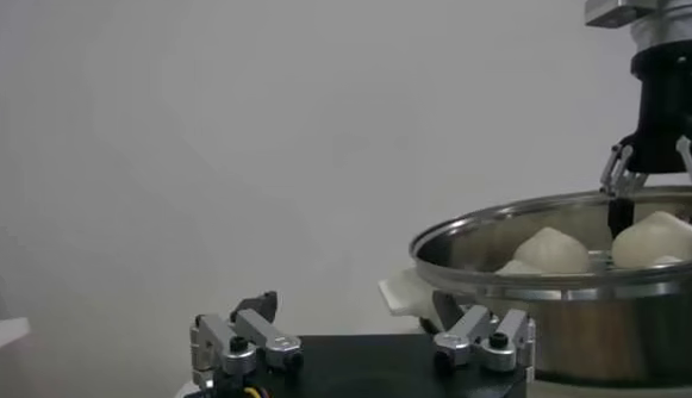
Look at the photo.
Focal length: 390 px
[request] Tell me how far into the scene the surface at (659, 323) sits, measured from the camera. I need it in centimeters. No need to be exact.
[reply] 23 centimetres.
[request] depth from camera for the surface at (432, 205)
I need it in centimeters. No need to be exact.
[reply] 69 centimetres.
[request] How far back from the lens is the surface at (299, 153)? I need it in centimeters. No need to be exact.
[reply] 67 centimetres.
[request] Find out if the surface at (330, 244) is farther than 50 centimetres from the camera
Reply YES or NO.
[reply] YES.
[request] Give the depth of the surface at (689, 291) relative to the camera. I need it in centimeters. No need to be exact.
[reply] 22 centimetres.
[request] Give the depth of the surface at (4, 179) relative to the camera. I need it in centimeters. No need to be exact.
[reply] 64 centimetres.
